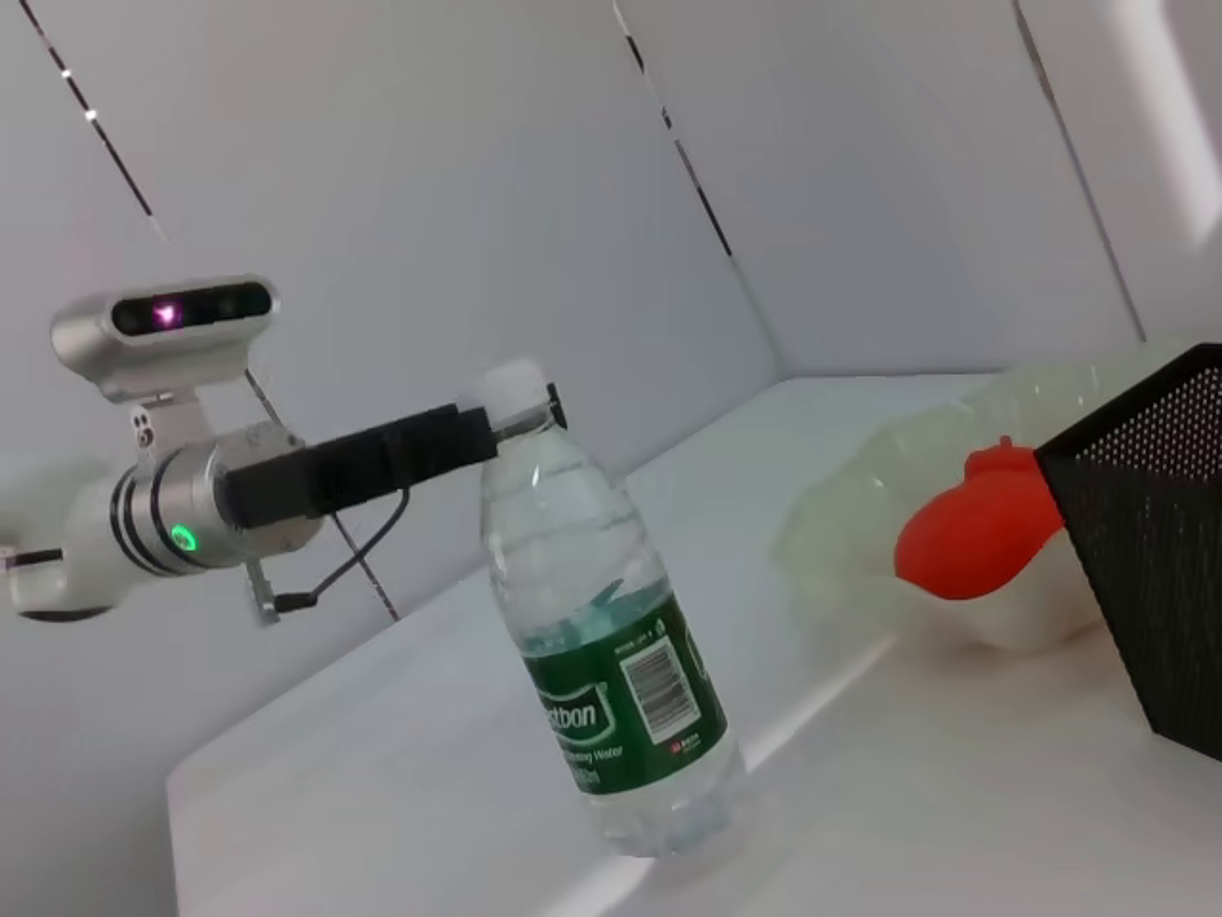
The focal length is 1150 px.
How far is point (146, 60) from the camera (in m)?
0.826
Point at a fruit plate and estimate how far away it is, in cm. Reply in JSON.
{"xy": [833, 549], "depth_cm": 54.6}
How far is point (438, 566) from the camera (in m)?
0.953
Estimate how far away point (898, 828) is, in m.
0.407
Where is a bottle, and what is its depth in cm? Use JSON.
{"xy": [583, 591], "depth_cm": 38.2}
